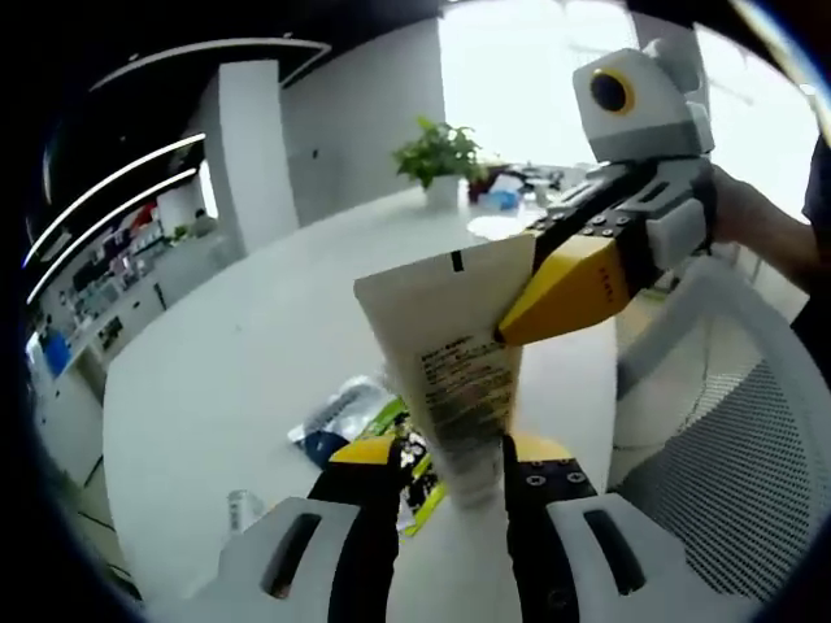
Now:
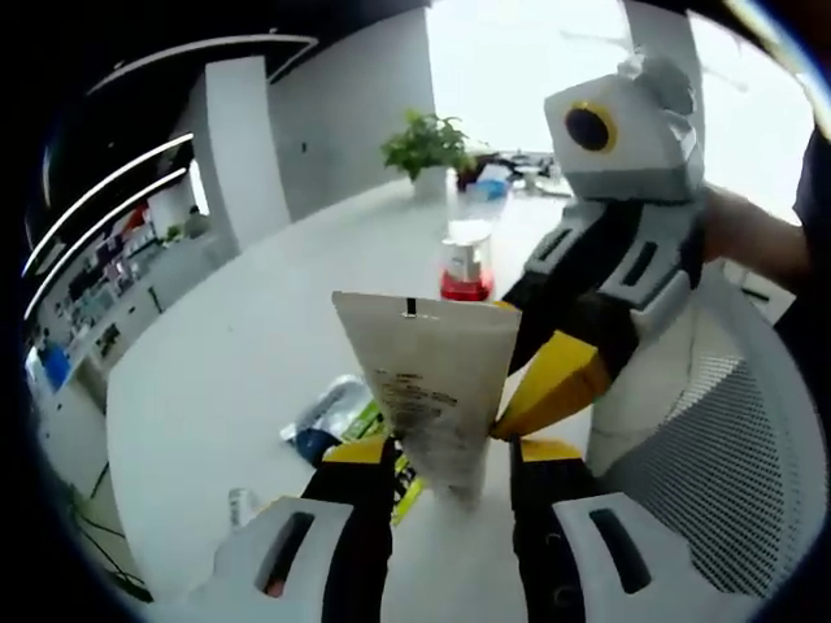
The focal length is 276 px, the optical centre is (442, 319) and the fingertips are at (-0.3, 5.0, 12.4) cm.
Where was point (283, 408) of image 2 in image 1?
[290, 409]
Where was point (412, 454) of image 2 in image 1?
[434, 456]
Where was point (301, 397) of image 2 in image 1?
[309, 398]
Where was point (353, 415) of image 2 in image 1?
[368, 419]
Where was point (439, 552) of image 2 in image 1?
[458, 561]
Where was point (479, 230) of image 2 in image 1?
[498, 225]
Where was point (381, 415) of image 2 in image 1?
[400, 416]
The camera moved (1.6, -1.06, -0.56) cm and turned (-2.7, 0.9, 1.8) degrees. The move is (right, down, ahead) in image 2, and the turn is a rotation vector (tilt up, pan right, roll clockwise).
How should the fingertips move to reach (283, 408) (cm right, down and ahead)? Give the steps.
Same point in image 1: (290, 409)
Lens distortion: too large to triangulate
Depth by eye ≈ 27.3 cm
Right of the camera ≈ -18.6 cm
Down from the camera ≈ 10.4 cm
From the fingertips = (right, down, depth) - fingertips = (-18.6, 10.4, 27.3) - (-0.3, 5.0, 12.4) = (-18.3, 5.4, 14.9) cm
Between the fingers? no
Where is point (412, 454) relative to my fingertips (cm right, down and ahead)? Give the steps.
Same point in image 1: (434, 456)
Lens distortion: too large to triangulate
Depth by eye ≈ 13.1 cm
Right of the camera ≈ -1.6 cm
Down from the camera ≈ 7.0 cm
From the fingertips = (right, down, depth) - fingertips = (-1.6, 7.0, 13.1) - (-0.3, 5.0, 12.4) = (-1.3, 2.0, 0.7) cm
Between the fingers? no
